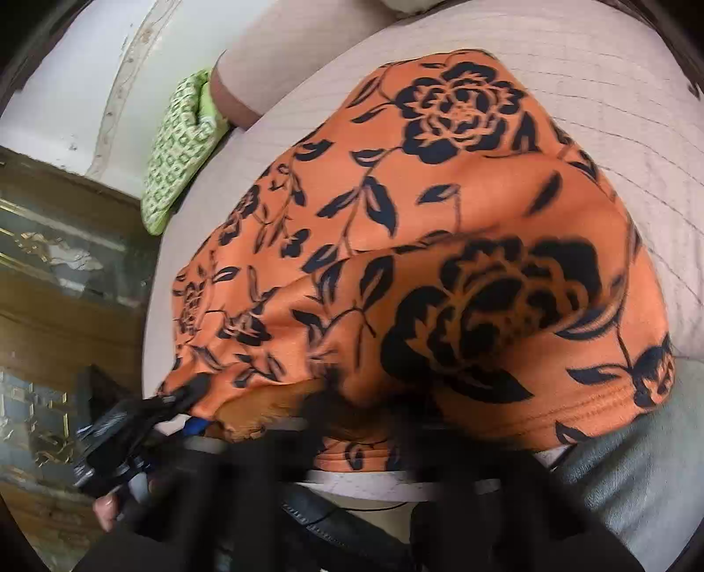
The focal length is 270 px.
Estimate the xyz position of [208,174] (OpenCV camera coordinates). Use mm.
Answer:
(-449, -382, 674)

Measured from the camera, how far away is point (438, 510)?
0.045m

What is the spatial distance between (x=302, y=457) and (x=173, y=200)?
100.6 centimetres

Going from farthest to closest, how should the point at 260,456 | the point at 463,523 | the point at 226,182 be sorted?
the point at 226,182 → the point at 260,456 → the point at 463,523

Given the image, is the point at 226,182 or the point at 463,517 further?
the point at 226,182

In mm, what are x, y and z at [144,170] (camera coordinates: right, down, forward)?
(-1153, -707, 1012)

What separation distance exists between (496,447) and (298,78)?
751mm

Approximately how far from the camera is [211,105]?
0.584 m

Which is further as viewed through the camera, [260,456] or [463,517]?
[260,456]

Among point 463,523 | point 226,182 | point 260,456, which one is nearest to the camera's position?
point 463,523

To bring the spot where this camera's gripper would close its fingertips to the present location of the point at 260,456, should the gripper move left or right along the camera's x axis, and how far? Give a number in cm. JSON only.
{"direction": "left", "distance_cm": 2.9}

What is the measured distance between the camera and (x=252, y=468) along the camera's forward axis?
0.060 m

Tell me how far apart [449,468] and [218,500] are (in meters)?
0.060

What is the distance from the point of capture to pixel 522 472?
53 mm

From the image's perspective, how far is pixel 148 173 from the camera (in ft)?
2.297

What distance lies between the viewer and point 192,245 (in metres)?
0.556

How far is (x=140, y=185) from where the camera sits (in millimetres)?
1067

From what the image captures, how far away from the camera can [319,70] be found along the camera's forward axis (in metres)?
0.462

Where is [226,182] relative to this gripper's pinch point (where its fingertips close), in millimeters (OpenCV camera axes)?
(-297, -307, 400)

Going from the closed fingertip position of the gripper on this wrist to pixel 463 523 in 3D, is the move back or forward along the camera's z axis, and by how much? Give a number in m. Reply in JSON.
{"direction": "back", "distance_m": 0.088}

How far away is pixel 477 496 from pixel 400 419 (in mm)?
38

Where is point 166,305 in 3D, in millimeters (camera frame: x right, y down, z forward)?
(-516, 12, 612)

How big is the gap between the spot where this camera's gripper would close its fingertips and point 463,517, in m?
0.090

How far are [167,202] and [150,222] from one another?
0.146 metres

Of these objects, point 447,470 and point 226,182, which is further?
point 226,182

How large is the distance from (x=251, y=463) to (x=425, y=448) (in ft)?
0.163

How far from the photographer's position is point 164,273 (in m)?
0.722
